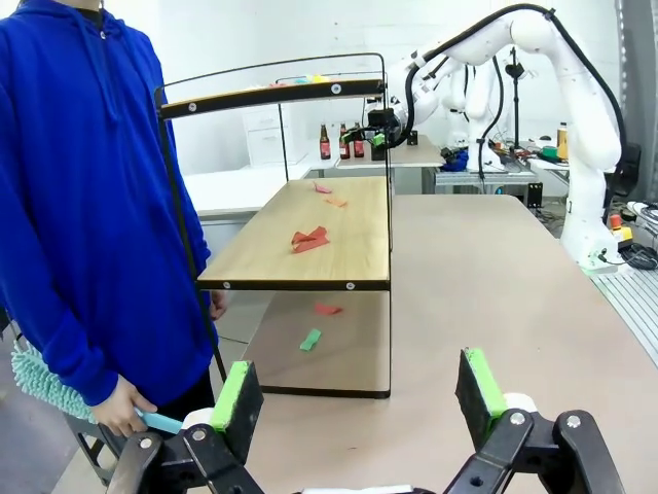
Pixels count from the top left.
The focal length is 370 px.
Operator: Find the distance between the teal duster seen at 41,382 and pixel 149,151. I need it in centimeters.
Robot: 45.3 centimetres
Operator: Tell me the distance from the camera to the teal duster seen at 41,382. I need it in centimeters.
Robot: 48.7 centimetres
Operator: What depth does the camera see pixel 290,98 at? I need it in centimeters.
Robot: 28.4 centimetres
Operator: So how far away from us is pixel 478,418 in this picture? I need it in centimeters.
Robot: 10.4 centimetres
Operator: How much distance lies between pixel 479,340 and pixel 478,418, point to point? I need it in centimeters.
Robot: 42.5 centimetres
